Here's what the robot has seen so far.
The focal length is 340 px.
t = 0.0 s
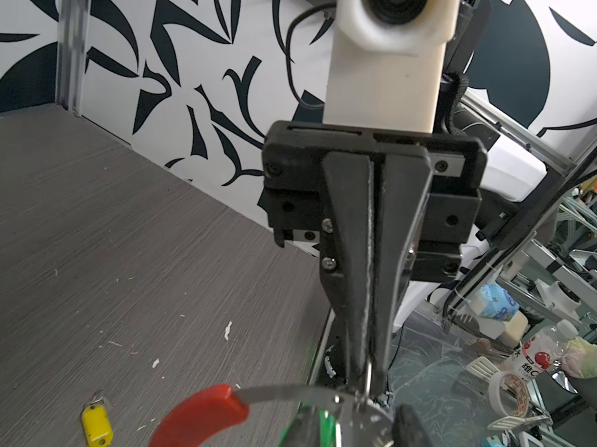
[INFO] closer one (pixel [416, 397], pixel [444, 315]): pixel [416, 397]
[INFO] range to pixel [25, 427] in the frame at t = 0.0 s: 39.6 cm
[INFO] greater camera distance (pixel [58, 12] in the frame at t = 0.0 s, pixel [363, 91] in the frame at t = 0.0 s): pixel [58, 12] in the frame at t = 0.0 s
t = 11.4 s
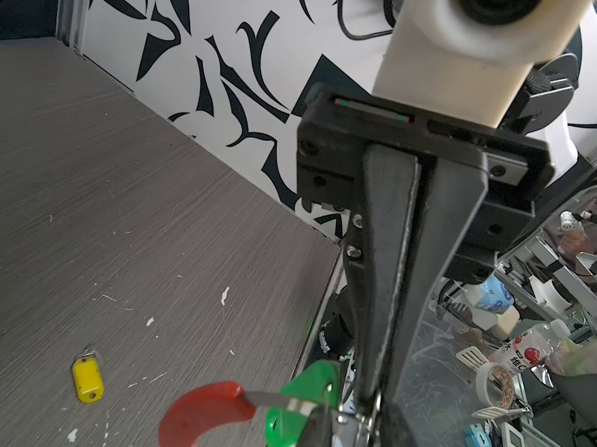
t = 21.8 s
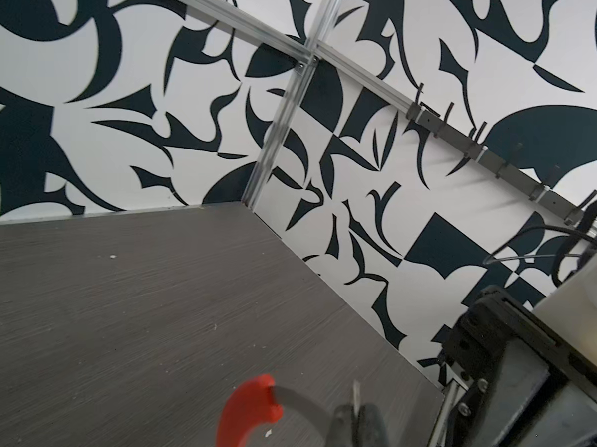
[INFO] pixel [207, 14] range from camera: 66.9 cm
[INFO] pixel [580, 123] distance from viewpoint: 55.4 cm
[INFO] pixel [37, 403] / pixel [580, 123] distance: 90.1 cm
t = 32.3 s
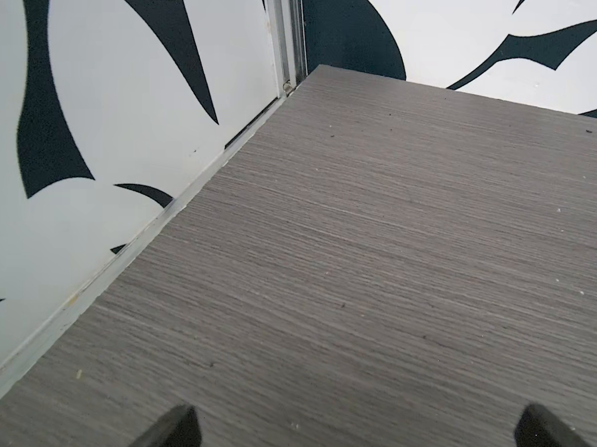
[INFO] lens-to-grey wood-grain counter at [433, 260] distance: 21.6 cm
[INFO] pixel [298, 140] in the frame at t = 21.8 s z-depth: 94.4 cm
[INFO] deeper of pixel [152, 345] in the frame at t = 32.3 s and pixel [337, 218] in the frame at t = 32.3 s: pixel [337, 218] in the frame at t = 32.3 s
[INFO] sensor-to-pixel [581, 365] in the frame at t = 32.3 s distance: 15.7 cm
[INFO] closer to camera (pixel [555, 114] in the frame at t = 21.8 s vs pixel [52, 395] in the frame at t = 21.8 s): pixel [52, 395] in the frame at t = 21.8 s
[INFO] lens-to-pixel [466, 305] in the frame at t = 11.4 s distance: 79.0 cm
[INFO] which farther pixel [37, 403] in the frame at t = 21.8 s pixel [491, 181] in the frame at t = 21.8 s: pixel [491, 181] in the frame at t = 21.8 s
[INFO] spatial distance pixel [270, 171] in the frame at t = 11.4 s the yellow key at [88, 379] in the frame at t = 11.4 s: 54.0 cm
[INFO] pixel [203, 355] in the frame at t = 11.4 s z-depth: 48.4 cm
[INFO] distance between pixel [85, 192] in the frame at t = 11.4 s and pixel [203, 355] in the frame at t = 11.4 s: 30.0 cm
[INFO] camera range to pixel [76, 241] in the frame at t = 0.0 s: 59.1 cm
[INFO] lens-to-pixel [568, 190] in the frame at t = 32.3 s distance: 24.8 cm
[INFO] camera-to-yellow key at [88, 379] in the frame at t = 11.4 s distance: 40.5 cm
